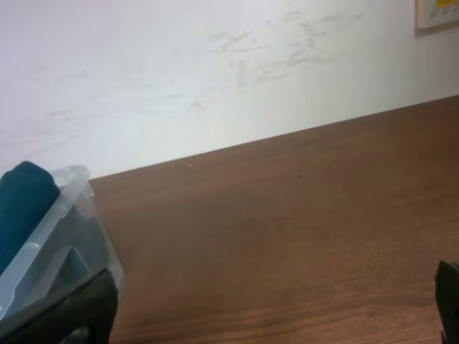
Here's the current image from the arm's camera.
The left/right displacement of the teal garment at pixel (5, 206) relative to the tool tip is 7 inches left.
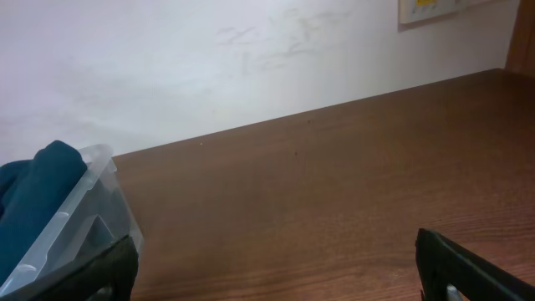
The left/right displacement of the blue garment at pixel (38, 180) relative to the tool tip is 7 inches left.
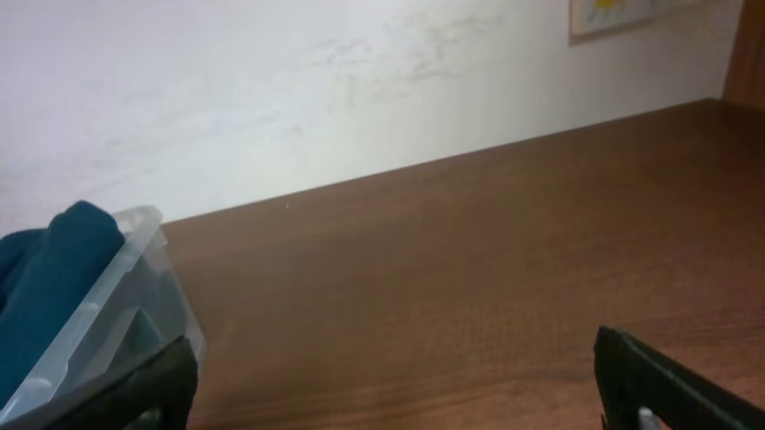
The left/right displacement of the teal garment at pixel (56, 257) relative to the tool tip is 7 inches left.
